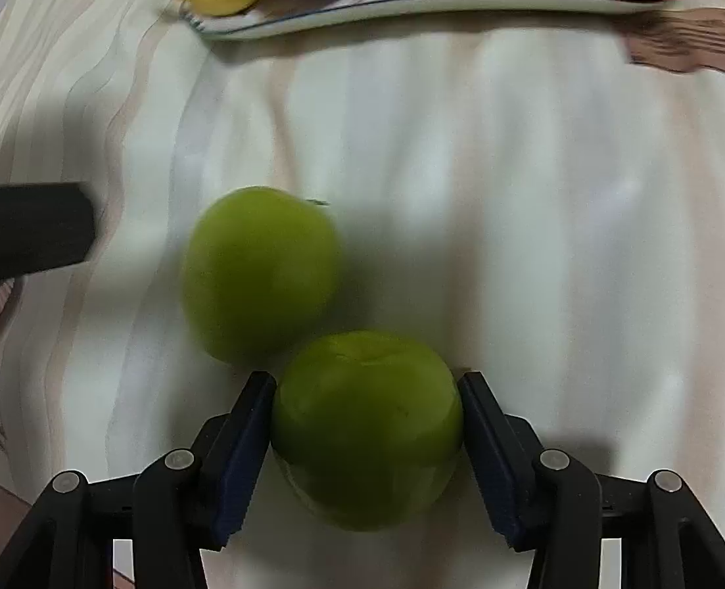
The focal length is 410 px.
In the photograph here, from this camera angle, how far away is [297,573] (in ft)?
0.378

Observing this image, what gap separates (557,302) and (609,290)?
0.053 ft

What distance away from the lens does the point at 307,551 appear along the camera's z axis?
117 millimetres

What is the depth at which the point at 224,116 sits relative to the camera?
152mm

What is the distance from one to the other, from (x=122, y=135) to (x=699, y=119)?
22.8 centimetres

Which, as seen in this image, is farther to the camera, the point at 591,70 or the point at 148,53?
the point at 148,53

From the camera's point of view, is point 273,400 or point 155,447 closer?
point 273,400

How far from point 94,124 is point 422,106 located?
149 millimetres

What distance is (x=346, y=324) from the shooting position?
0.127 meters

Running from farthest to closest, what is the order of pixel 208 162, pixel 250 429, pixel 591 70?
1. pixel 208 162
2. pixel 591 70
3. pixel 250 429

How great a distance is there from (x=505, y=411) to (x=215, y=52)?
0.187 m

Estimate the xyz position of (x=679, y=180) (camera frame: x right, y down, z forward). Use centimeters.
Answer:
(9.7, -3.3, 9.3)

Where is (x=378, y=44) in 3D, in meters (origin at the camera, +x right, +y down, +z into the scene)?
(0.006, -0.098, 0.138)

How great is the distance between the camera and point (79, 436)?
0.433 ft

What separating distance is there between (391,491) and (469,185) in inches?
3.53

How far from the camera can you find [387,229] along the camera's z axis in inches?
4.96

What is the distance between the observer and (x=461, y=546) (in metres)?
0.106

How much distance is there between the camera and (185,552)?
0.051 meters

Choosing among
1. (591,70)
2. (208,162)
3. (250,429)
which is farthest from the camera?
(208,162)

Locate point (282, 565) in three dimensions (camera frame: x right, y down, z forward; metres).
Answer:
(-0.028, 0.094, 0.117)

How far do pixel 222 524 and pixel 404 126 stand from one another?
127 mm

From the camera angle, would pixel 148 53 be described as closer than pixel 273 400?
No

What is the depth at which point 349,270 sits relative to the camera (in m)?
0.129
